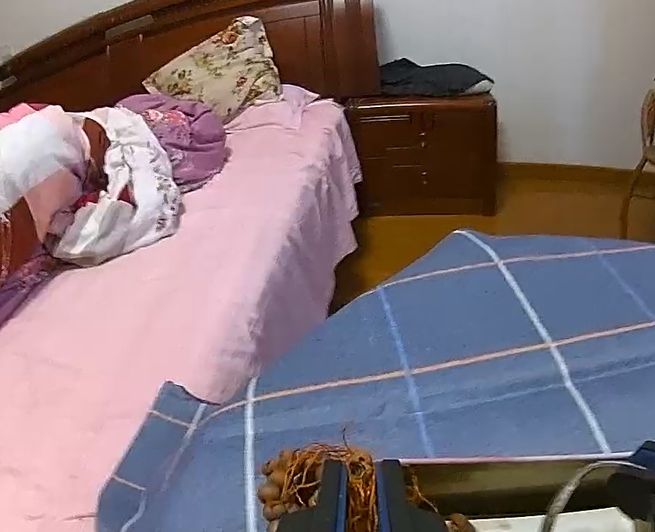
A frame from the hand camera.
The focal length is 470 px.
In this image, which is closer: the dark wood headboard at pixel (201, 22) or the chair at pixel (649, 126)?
the chair

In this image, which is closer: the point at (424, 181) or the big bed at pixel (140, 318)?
the big bed at pixel (140, 318)

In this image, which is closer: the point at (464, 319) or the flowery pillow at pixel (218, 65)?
the point at (464, 319)

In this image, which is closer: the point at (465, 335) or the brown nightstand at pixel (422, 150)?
the point at (465, 335)

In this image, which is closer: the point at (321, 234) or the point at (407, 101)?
the point at (321, 234)

